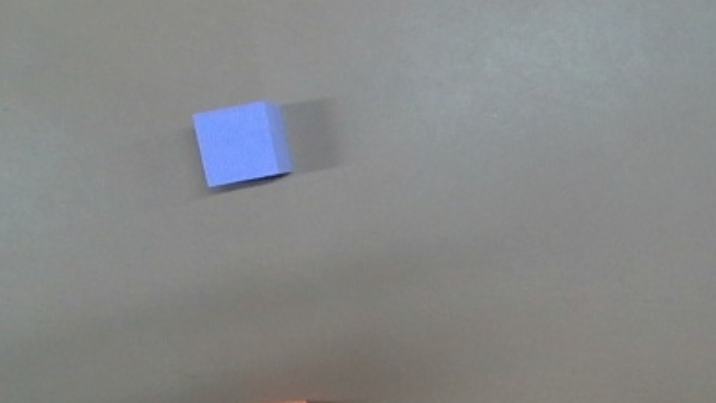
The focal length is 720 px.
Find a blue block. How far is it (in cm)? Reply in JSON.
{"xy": [243, 137], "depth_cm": 57.7}
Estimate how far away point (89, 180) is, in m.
0.644
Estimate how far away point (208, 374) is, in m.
0.667
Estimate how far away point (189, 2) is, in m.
0.621
